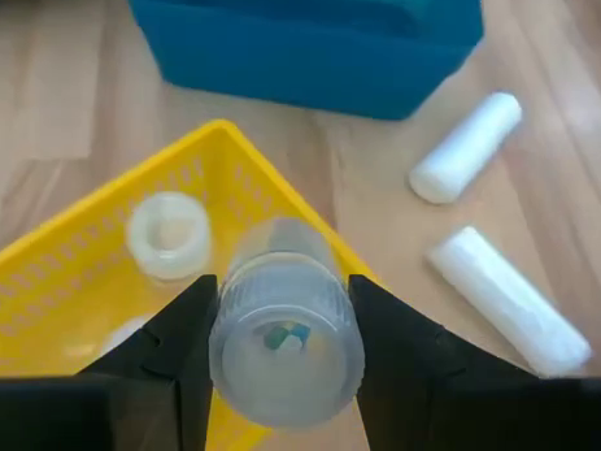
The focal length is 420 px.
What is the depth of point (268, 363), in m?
0.08
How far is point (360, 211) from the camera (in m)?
0.24
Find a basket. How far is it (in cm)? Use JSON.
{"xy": [18, 321], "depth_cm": 19.3}
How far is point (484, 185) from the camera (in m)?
0.25
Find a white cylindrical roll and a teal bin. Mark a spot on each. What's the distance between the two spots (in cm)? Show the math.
White cylindrical roll: pixel (477, 269), depth ≈ 20.5 cm
Teal bin: pixel (339, 47), depth ≈ 21.2 cm
Offset across the image ≈ 12.9 cm
Depth offset = 21.2 − 20.5 = 0.7 cm
Straight-line distance = √(offset across the image² + depth offset²) = √(12.9² + 0.7²) = 12.9 cm
